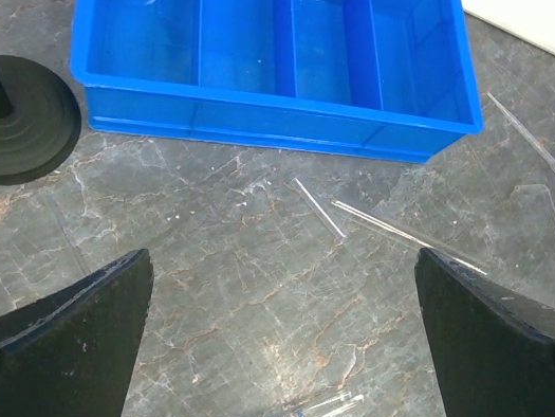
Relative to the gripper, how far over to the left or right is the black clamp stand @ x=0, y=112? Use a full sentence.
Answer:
Lining my fingers up with the black clamp stand takes a sideways move of 21.7 cm to the left.
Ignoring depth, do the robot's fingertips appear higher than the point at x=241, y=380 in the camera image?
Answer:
Yes.
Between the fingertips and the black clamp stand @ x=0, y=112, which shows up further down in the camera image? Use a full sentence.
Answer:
In the camera image, the fingertips appear further down.
